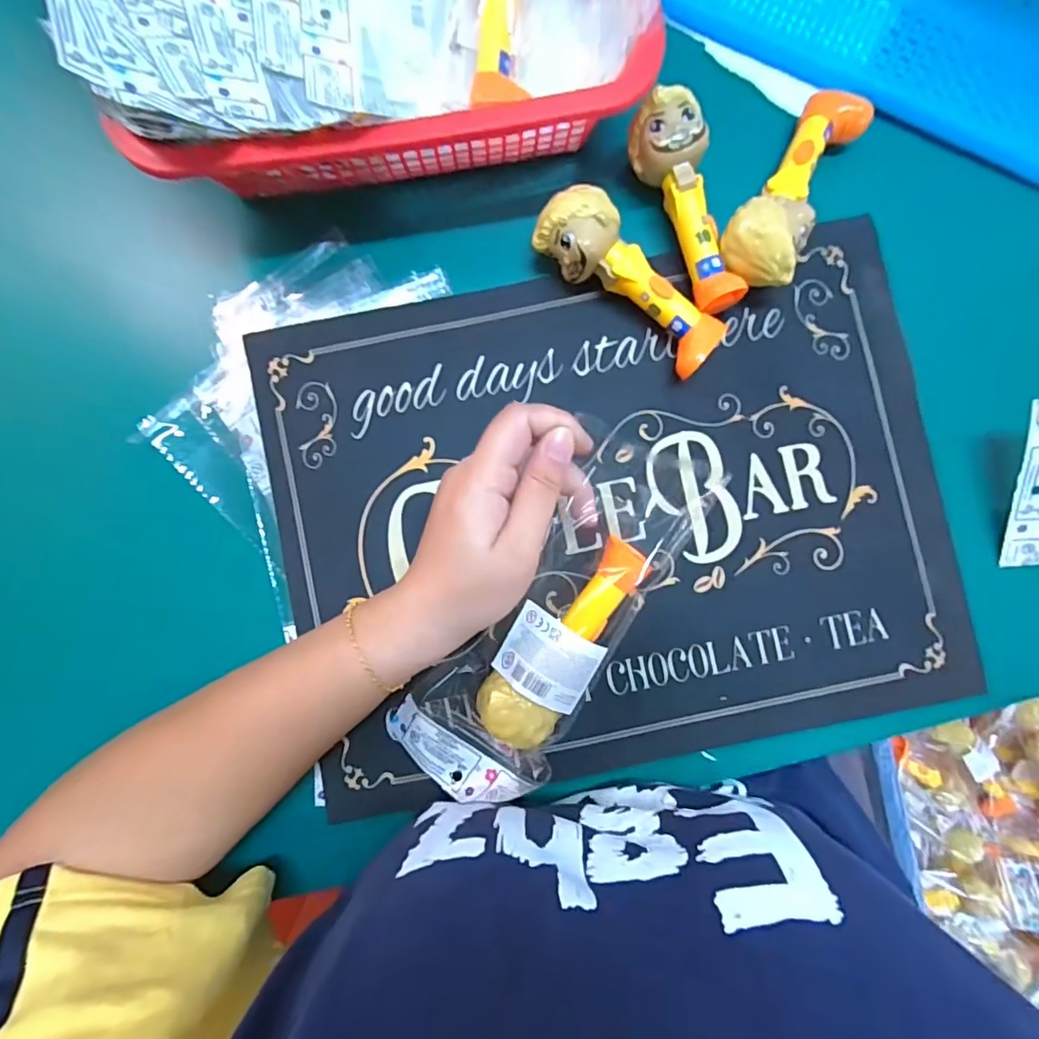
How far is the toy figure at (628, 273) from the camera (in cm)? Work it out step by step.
Edge pixels: (549, 200), (704, 361)
True span ≈ 12.9 cm
Span in pixels = √((704 - 549)² + (361 - 200)²) = 223 px
Focal length ≈ 530 px
Depth = focal length × true span / span in pixels = 530 × 12.9 / 223 = 30.7 cm
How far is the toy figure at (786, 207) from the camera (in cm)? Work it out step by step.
Edge pixels: (846, 92), (748, 286)
True span ≈ 12.5 cm
Span in pixels = √((846 - 748)² + (286 - 92)²) = 217 px
Depth = focal length × true span / span in pixels = 530 × 12.5 / 217 = 30.5 cm
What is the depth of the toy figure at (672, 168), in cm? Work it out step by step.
Edge pixels: (656, 85), (714, 315)
True span ≈ 13.7 cm
Span in pixels = √((714 - 656)² + (315 - 85)²) = 237 px
Depth = focal length × true span / span in pixels = 530 × 13.7 / 237 = 30.6 cm
